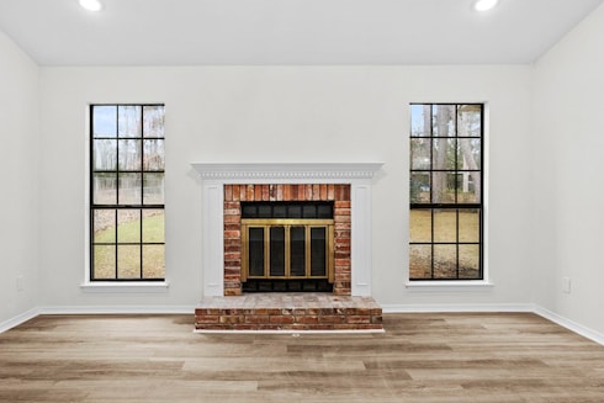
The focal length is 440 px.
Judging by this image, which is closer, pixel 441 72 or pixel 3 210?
pixel 3 210

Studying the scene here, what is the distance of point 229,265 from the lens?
4.35m

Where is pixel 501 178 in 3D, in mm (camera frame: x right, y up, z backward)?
(1972, 233, -4450)

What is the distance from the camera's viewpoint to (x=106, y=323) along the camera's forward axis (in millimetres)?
3947

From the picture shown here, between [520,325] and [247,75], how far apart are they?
11.2 feet

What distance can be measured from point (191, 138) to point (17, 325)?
2311 mm

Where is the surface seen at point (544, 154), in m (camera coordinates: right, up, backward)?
(2.29, 0.45, -4.26)

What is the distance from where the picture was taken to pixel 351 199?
14.3ft

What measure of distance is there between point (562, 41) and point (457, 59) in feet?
2.84

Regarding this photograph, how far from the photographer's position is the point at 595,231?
3.60m

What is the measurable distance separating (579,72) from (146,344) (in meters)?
4.18

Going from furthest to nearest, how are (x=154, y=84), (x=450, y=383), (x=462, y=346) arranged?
1. (x=154, y=84)
2. (x=462, y=346)
3. (x=450, y=383)

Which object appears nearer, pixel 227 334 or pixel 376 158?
pixel 227 334

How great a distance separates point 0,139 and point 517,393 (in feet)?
13.9

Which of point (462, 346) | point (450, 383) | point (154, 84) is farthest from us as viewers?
point (154, 84)

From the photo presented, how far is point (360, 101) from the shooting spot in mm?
4370

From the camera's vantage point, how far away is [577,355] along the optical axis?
326 centimetres

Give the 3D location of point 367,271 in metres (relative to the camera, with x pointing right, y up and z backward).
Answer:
(0.65, -0.69, -4.38)

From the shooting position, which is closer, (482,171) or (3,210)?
(3,210)

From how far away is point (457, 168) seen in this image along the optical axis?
14.9 feet

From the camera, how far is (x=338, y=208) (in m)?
4.38

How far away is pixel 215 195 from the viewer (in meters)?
4.29

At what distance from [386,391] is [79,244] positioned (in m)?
3.23
